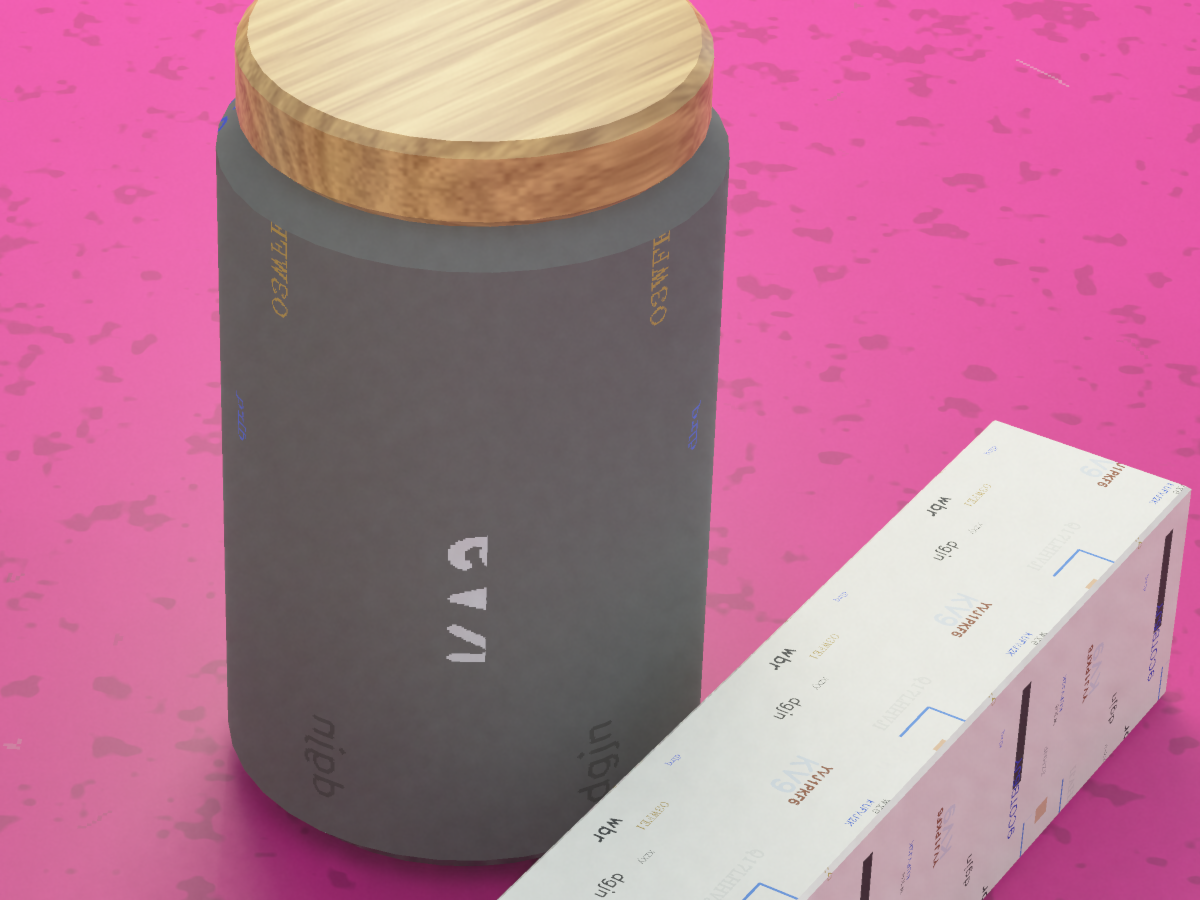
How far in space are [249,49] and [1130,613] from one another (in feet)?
0.61

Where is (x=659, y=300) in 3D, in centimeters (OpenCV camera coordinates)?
(0.9, -2.4, 67.1)

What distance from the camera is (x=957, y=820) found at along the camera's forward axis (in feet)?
2.29

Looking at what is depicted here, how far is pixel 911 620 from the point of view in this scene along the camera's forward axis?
71.0 cm

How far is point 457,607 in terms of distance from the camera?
27.08 inches

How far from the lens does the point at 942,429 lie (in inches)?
33.25

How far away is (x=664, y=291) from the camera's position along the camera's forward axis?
0.67m

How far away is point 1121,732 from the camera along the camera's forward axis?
75.7cm

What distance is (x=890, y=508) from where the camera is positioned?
32.30 inches

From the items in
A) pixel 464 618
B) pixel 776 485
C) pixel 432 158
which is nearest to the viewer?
pixel 432 158

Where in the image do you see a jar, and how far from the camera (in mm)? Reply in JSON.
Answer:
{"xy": [466, 407], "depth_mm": 667}

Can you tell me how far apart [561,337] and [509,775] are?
0.09m

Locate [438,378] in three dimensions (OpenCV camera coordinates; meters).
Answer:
(-0.025, -0.011, 0.664)

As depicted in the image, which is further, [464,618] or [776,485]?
[776,485]

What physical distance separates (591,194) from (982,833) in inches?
5.25

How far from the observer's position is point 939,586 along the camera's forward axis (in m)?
0.72

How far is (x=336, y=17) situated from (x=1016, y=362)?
23.2 centimetres
